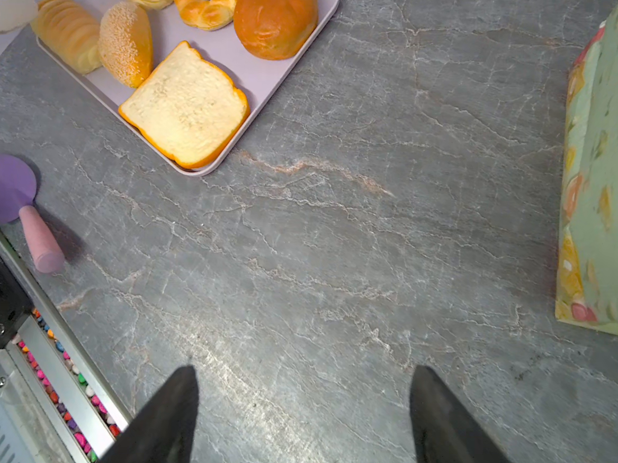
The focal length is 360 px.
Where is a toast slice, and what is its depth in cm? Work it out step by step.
Position in the image: (188, 108)
Endpoints: (154, 146), (223, 72)
Apparent size = √((223 - 154)² + (146 - 72)²) = 101 px
True size ≈ 10.7 cm
Distance from the camera = focal length · true size / apparent size = 360 · 10.7 / 101 = 38.1 cm
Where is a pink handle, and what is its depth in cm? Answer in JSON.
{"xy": [47, 256], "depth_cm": 36.5}
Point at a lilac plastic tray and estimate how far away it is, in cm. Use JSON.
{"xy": [259, 75], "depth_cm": 40.3}
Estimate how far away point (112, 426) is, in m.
0.338
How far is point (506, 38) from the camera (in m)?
0.348
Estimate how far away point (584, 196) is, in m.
0.226
